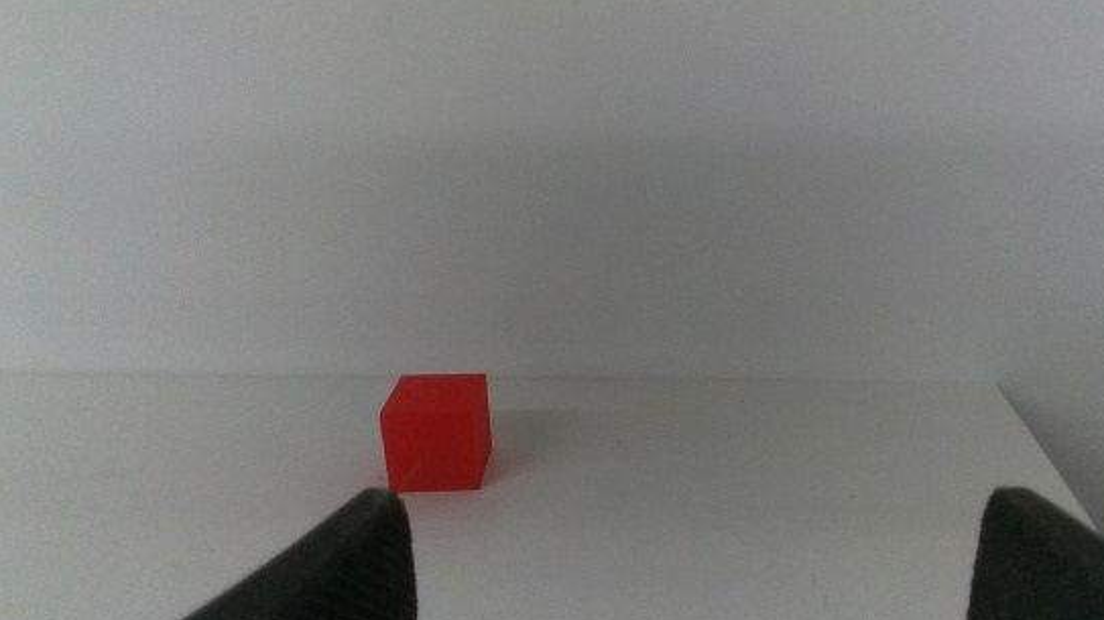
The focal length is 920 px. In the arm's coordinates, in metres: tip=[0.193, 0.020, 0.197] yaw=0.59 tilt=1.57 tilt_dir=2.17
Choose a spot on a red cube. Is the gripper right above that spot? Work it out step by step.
Red cube: at (436, 434)
Going straight down, the gripper lands: below the picture
Error right in the picture: about -0.122 m
Error up in the picture: about 0.352 m
Picture right, in the arm's axes = (cos(yaw), sin(yaw)) = (cos(0.59), sin(0.59)) = (0.831, 0.556)
Picture up, in the arm's axes = (-sin(yaw), cos(yaw)) = (-0.556, 0.831)
Move = error right * picture right + error up * picture up = -0.122 * (0.831, 0.556) + 0.352 * (-0.556, 0.831) = (-0.297, 0.225) m
Goal = tip + move = (0.193, 0.020) + (-0.297, 0.225) = (-0.104, 0.245) m
Length of the move = sqrt((-0.297)^2 + 0.225^2) = 0.373 m
Lined up (within 0.02 m)? 0.373 >= 0.02, so no
